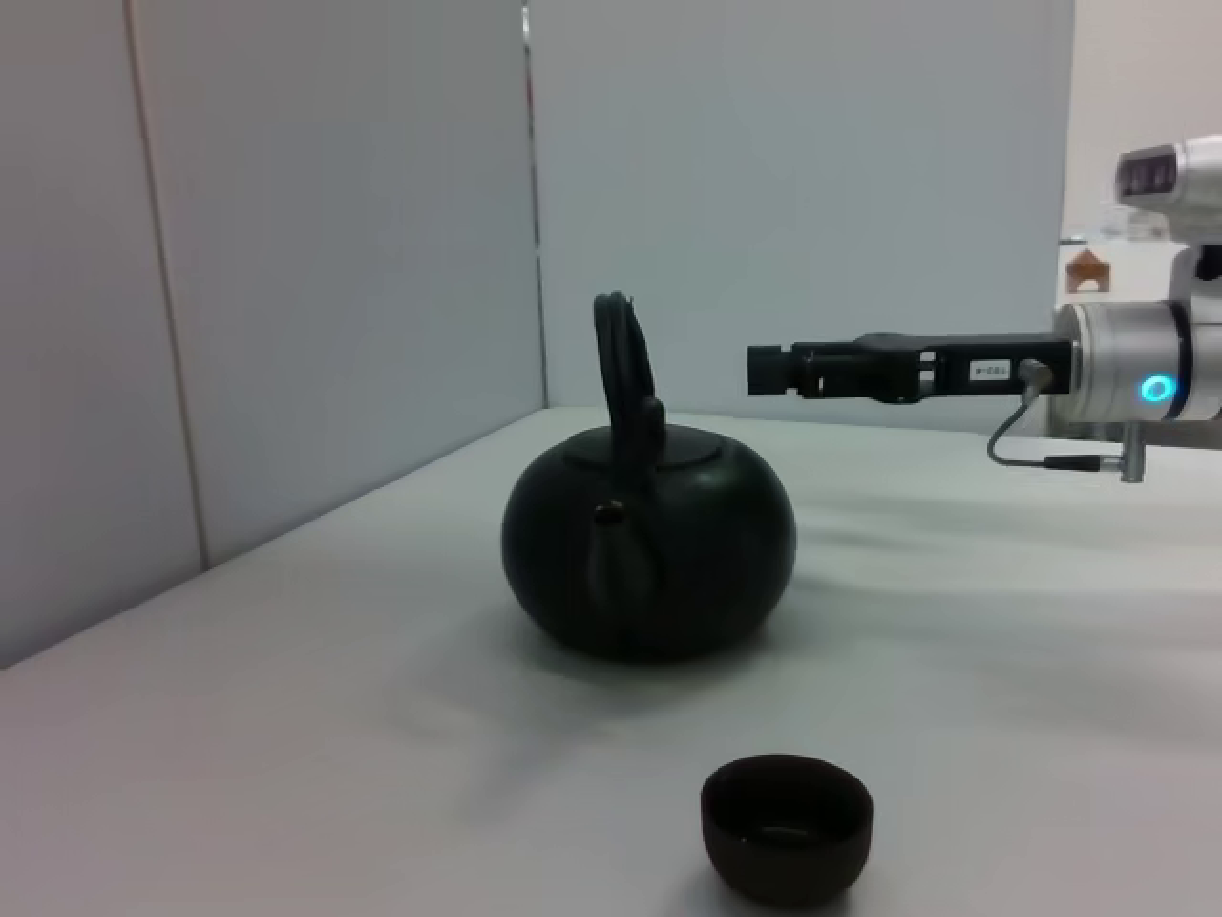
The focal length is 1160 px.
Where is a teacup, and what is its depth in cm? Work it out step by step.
Pixel: (785, 826)
Edges: (702, 825), (871, 836)
Size in pixels = sqrt((871 - 702)^2 + (836 - 825)^2) = 169 px
Physical size: about 4.9 cm
Depth = focal length * physical size / size in pixels = 1160 * 4.9 / 169 = 33.6 cm
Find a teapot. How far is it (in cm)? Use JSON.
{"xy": [650, 537], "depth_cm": 47.1}
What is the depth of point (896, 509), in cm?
69.7
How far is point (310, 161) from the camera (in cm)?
68.9
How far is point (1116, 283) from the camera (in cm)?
180.4
